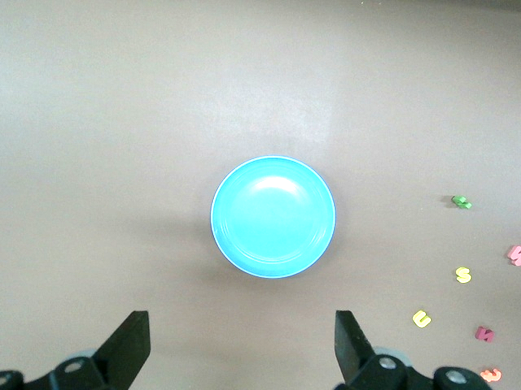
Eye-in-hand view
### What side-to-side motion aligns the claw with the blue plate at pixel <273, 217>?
2.6cm to the right.

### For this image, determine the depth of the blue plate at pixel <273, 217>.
Around 52.0cm.

